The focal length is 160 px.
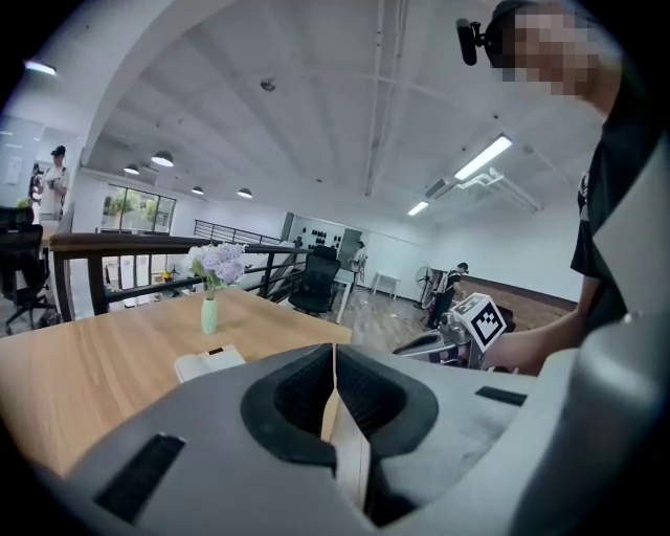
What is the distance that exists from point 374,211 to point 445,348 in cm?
575.6

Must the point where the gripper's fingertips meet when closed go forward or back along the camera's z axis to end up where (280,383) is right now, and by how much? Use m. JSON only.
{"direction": "back", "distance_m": 0.051}

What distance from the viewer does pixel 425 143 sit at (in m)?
2.16

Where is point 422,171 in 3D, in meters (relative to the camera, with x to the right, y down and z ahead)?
(2.020, -2.229, 2.985)

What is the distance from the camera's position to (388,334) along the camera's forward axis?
257.7 cm

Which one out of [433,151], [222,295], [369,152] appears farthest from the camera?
[369,152]

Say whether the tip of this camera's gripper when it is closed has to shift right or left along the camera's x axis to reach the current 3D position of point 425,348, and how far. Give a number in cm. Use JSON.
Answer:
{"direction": "right", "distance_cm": 14.8}

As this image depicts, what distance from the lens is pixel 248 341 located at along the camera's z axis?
493mm

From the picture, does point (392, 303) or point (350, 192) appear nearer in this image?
point (392, 303)

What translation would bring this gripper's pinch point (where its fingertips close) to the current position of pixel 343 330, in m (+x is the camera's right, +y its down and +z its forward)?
(0.046, 0.265, 0.680)

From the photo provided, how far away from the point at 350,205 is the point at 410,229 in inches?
91.97

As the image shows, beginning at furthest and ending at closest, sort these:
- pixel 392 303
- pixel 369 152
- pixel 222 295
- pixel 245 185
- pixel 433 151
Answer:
pixel 245 185, pixel 392 303, pixel 369 152, pixel 433 151, pixel 222 295

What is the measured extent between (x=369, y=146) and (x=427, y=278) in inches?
173.72

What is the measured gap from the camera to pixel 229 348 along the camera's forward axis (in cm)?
34.7

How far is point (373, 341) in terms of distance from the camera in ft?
7.31

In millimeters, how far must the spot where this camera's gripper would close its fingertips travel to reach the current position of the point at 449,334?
244

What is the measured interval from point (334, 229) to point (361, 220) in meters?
1.03

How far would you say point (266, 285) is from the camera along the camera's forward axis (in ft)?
5.31

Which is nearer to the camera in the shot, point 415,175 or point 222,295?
point 222,295

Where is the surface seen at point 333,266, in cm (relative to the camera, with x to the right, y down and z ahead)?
(0.0, -3.8, 226.2)

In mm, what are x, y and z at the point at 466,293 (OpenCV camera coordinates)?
(3306, 613, 3242)

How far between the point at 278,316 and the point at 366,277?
16.239 ft

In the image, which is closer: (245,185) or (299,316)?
(299,316)

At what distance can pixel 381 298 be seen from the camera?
16.113ft

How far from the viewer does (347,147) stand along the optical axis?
306.0 cm

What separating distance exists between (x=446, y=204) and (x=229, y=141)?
20.539 ft

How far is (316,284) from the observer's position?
2260 millimetres
